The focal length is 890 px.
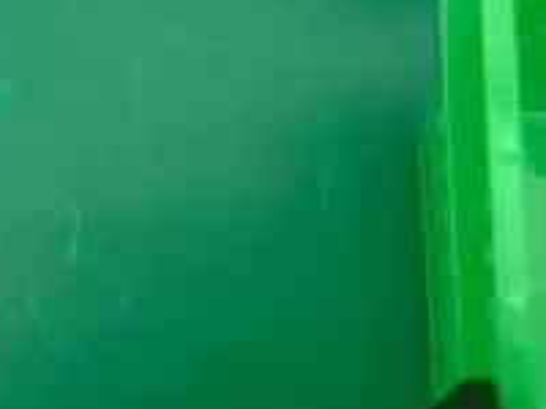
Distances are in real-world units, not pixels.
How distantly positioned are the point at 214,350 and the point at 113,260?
0.023m

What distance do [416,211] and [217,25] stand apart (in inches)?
1.94

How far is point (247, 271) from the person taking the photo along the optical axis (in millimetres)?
166

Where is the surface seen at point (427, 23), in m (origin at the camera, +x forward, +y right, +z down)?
(0.173, 0.030, -0.035)

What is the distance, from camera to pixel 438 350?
0.165 m

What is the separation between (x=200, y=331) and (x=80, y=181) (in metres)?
0.033

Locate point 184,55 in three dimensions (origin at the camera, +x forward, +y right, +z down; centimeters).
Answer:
(16.8, -1.4, -2.6)

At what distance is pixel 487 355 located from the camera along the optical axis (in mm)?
104

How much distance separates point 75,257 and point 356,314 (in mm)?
50

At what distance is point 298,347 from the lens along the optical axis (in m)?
0.166

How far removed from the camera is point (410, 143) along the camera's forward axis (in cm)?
17.1

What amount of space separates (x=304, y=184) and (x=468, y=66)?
0.212 feet

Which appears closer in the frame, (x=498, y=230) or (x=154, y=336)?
(x=498, y=230)

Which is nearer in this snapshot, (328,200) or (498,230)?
(498,230)

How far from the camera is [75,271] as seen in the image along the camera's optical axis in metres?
0.163

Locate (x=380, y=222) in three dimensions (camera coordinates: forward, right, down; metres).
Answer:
(0.170, 0.021, 0.003)

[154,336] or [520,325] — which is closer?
[520,325]

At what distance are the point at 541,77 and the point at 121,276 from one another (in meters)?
0.080

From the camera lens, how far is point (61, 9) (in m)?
0.166

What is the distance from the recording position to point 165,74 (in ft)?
0.548

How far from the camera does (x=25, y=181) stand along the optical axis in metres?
0.163
